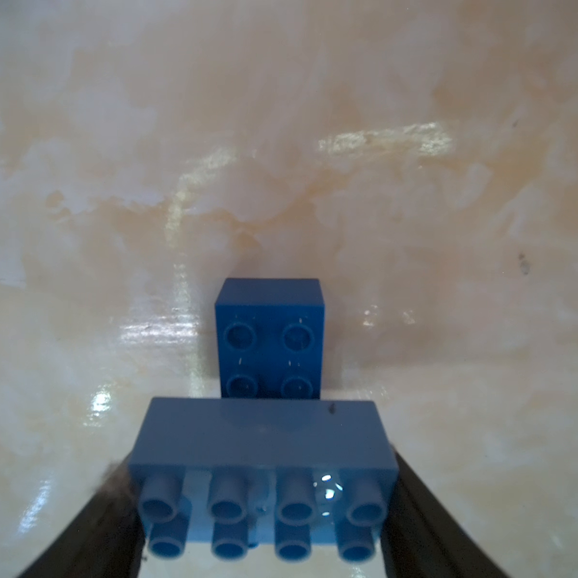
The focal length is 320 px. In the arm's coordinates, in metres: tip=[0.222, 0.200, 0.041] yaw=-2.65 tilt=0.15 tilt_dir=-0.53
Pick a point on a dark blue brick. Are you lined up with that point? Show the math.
Dark blue brick: at (269, 339)
Where the gripper would land: (259, 464)
Error right in the picture ≈ 0.002 m
Error up in the picture ≈ 0.033 m
Picture right, in the arm's axes = (cos(yaw), sin(yaw)) = (cos(-2.65), sin(-2.65)) = (-0.882, -0.472)
Picture up, in the arm's axes = (-sin(yaw), cos(yaw)) = (0.472, -0.882)
Move = error right × picture right + error up × picture up = 0.002 × (-0.882, -0.472) + 0.033 × (0.472, -0.882) = (0.014, -0.030) m
New position = tip + move = (0.222, 0.200) + (0.014, -0.030) = (0.236, 0.170) m
Distance to move = √(0.014² + (-0.030)²) = 0.033 m
Lined up (within 0.02 m)? 0.033 ≥ 0.02, so no
